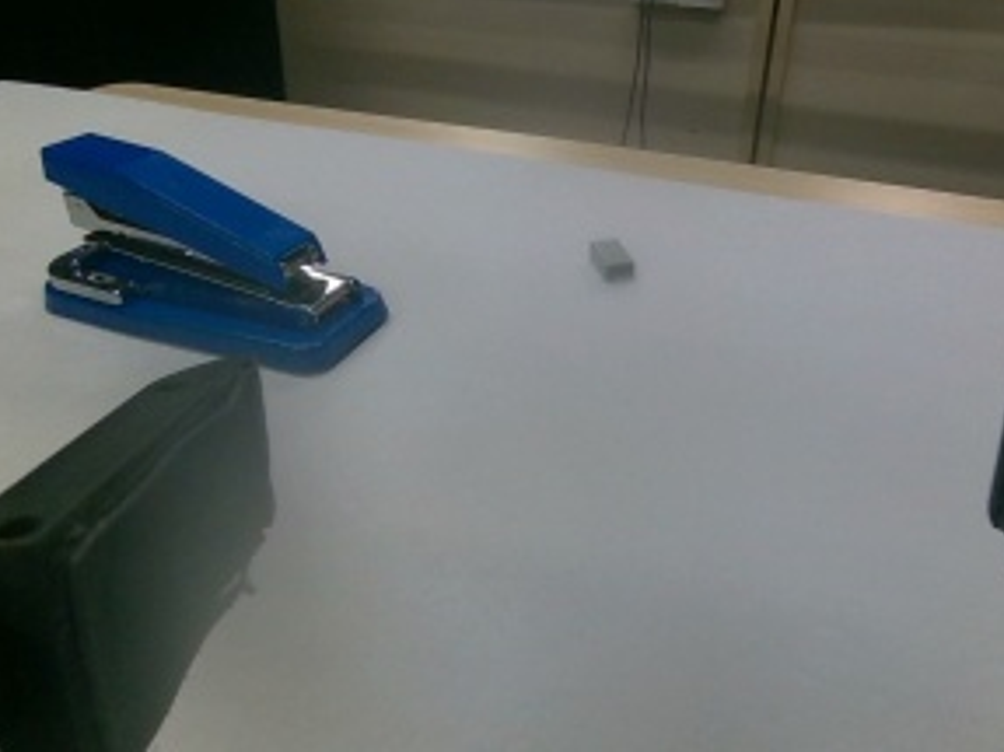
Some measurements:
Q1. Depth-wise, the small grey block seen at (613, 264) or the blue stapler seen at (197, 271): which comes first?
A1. The blue stapler is nearer the lens.

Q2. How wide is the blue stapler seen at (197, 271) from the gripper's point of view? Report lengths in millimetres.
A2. Just about 58 millimetres.

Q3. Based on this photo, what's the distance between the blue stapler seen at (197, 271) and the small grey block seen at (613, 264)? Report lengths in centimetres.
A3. About 16.1 centimetres.

